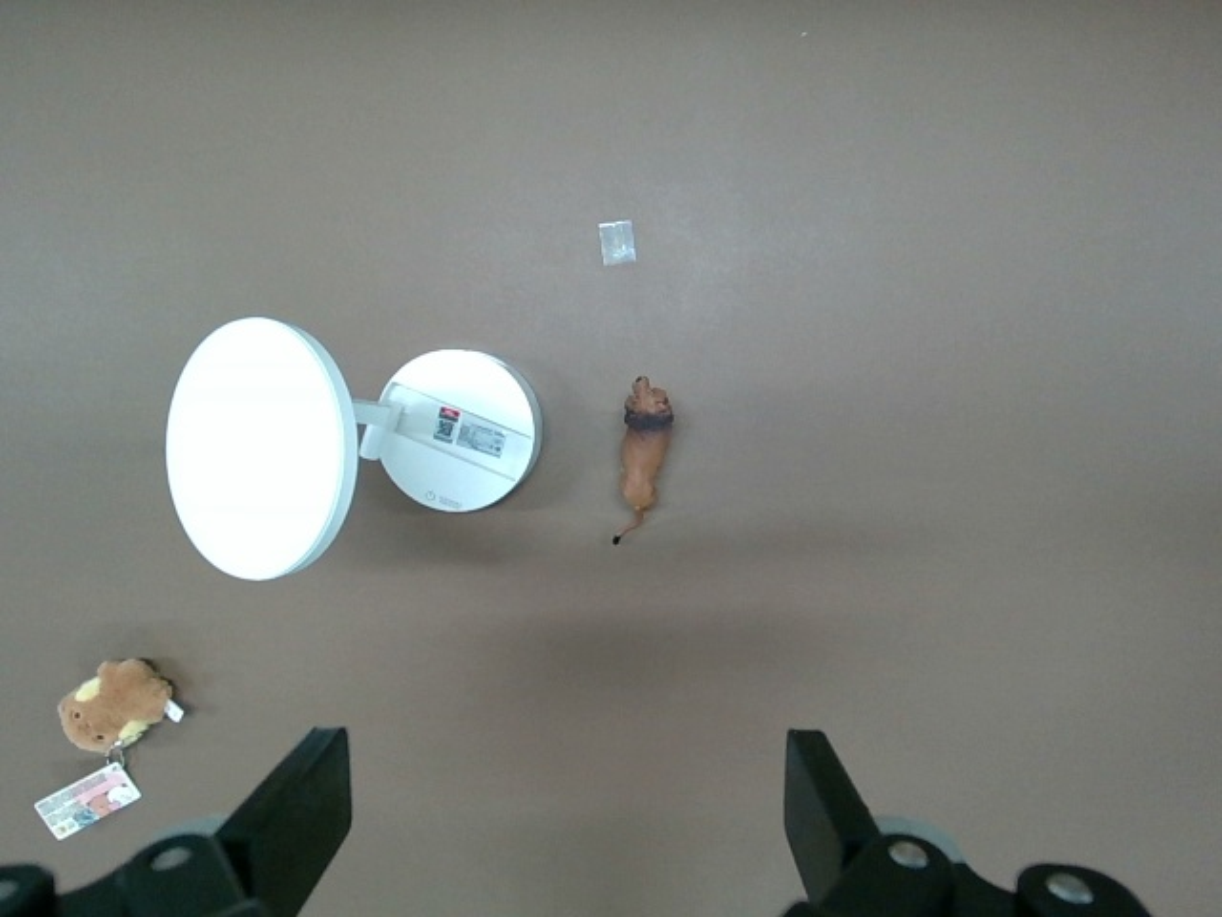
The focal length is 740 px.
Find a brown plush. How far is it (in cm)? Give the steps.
Pixel: (115, 705)
Edge pixels: (92, 680), (140, 734)
Size in pixels = sqrt((140 - 92)^2 + (734 - 680)^2) = 72 px
Physical size: about 5.7 cm
Distance from the camera = focal length * physical size / size in pixels = 740 * 5.7 / 72 = 58.6 cm
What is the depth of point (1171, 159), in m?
0.510
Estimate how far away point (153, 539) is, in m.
0.590
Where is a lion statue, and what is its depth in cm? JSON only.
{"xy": [648, 457], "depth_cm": 50.6}
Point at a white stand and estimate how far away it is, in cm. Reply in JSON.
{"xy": [346, 449], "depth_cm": 30.9}
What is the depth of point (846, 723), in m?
0.573
